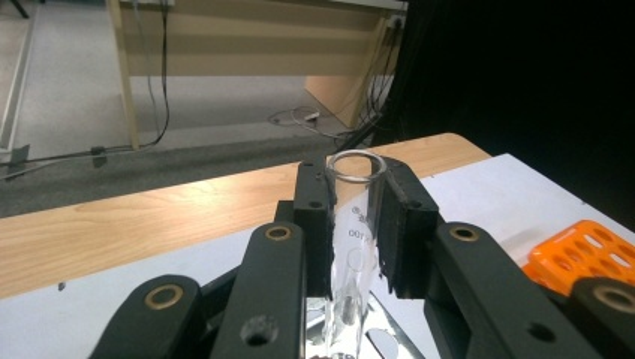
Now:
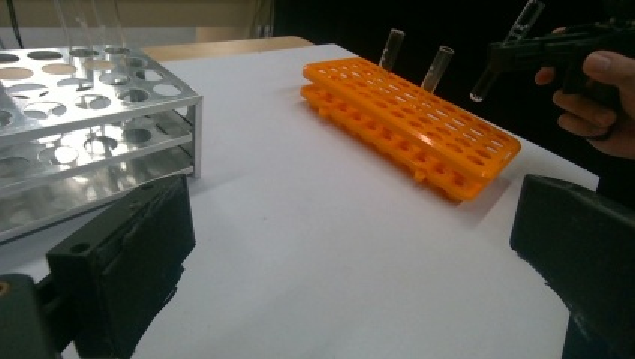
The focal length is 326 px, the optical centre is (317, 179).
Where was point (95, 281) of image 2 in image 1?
on the gripper
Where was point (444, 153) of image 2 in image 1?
out of view
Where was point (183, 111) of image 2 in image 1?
out of view
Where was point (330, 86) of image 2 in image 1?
hidden
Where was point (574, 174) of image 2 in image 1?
out of view
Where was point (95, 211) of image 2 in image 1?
out of view
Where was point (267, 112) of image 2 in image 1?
hidden
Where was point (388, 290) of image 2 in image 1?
out of view
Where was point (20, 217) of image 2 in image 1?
out of view
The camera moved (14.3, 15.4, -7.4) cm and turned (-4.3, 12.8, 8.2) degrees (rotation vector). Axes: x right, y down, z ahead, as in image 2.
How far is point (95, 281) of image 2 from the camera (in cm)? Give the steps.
Same point in image 1: it moves with the camera, so can't triangulate
Depth by eye ≈ 5.6 cm
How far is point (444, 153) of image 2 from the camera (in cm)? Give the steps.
Same point in image 1: out of view, so can't triangulate
Depth by eye ≈ 30.3 cm
